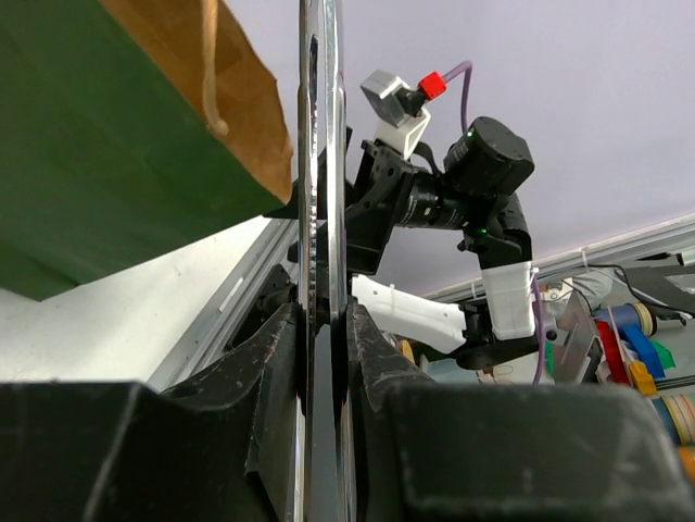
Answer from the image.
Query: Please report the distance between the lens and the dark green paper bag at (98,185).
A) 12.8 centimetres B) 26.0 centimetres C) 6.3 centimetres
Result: B)
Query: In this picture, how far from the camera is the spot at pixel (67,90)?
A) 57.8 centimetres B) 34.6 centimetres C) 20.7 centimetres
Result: C)
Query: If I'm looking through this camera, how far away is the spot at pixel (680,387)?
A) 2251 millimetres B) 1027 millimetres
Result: A)
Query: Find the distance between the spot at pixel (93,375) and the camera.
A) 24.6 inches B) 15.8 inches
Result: B)
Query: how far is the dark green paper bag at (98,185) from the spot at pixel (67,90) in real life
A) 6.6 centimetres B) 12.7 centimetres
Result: A)
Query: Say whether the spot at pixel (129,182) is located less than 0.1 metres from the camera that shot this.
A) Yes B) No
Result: B)
